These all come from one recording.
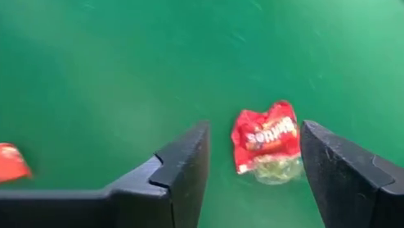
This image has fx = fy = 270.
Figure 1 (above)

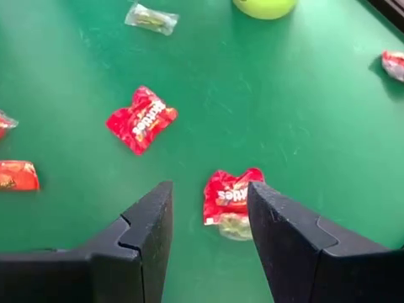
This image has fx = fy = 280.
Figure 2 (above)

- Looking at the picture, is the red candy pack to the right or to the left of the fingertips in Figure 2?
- left
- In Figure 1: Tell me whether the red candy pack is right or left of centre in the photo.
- right
